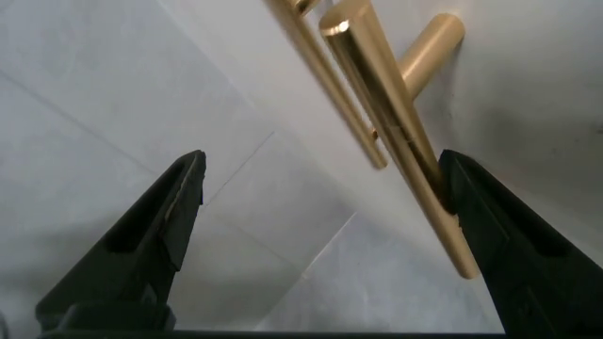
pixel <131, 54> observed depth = 42.8 cm
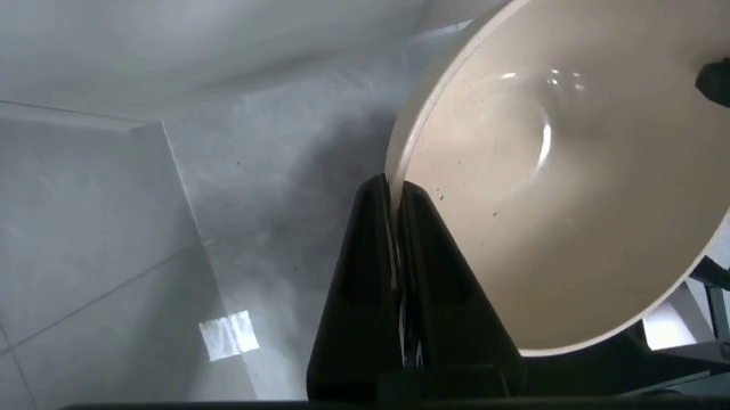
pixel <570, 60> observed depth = 15.0 cm
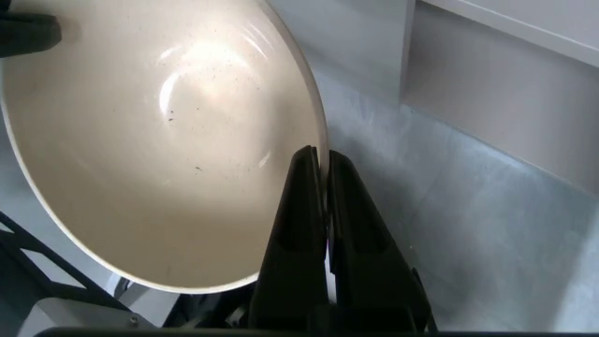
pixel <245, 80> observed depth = 17.7 cm
